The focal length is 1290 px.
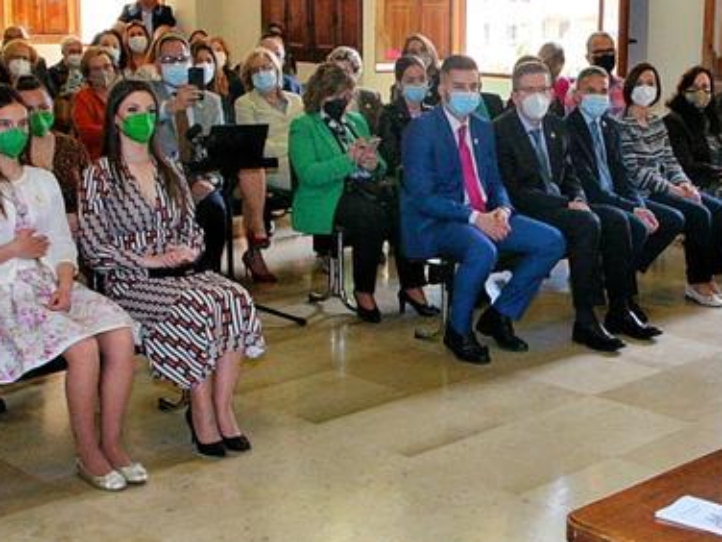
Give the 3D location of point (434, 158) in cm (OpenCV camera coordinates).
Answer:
(37, -54, 626)

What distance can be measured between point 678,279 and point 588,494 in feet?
12.1

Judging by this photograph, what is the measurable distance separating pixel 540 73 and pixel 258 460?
278cm

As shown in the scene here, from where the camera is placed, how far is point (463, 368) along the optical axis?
5.90m

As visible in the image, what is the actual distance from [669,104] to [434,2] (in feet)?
12.6

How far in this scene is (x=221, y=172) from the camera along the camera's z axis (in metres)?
7.11

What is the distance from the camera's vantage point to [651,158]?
7.28m

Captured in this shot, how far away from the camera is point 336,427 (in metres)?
5.11

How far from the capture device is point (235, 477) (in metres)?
4.63

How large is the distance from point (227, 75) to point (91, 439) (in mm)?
4916

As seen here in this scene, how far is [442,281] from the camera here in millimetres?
6570

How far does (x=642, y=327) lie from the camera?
6400 millimetres

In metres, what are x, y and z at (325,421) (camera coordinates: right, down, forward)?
(-0.13, 0.60, 5.18)

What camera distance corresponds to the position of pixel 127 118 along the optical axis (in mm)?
4843

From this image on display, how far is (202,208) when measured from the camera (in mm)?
6688

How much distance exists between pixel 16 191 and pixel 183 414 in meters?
1.23

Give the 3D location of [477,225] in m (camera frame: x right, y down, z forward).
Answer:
(0.57, -0.22, 6.23)

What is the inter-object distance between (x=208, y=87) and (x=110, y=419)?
169 inches
